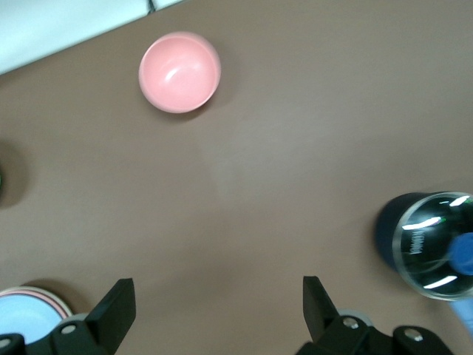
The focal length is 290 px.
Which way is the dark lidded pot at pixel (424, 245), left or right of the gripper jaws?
right
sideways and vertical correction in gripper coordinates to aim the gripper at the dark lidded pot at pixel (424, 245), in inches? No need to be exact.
right: 12 inches and down: 3 inches
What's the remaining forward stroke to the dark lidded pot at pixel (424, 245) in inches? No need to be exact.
10 inches
